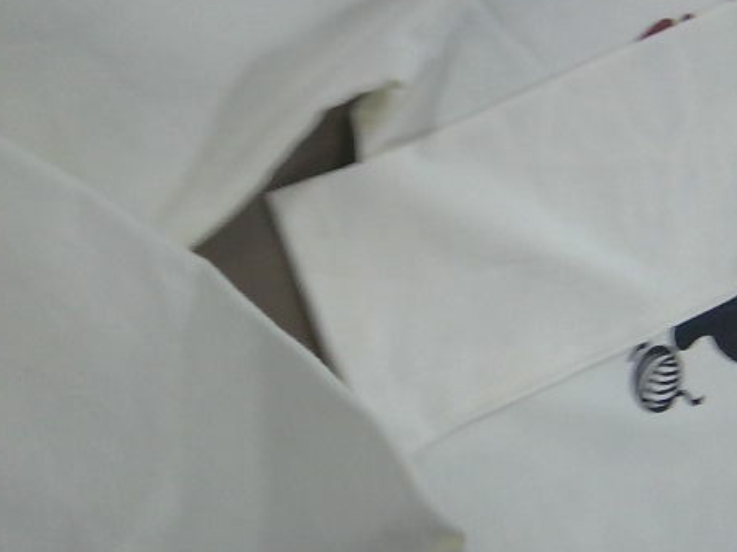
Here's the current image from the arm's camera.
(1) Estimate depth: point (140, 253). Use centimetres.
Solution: 23.0 centimetres.
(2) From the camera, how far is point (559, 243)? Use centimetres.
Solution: 32.2 centimetres.
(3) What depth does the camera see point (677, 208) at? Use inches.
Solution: 13.7 inches.
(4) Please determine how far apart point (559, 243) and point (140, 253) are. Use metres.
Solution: 0.175 metres.
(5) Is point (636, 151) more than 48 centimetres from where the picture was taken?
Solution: No.
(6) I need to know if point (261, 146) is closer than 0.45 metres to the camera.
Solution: Yes.
